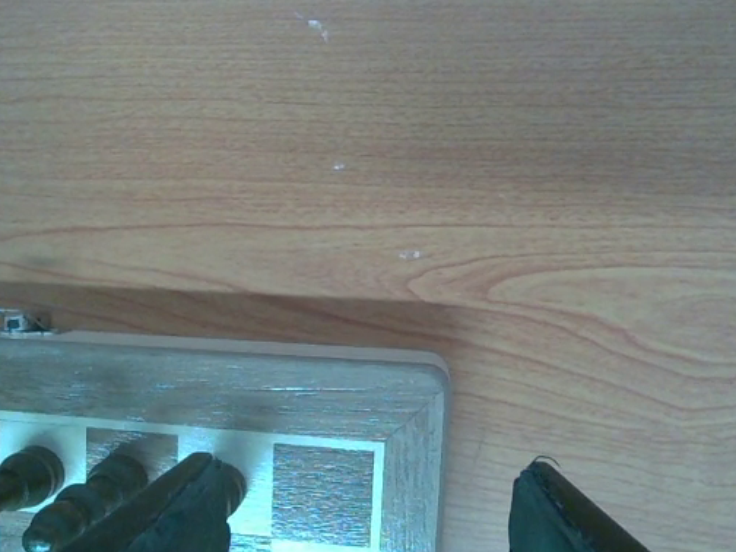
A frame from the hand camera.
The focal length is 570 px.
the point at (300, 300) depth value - 0.196 m.
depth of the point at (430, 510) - 0.169 m.
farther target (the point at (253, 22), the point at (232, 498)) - The point at (253, 22).
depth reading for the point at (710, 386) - 0.183 m.
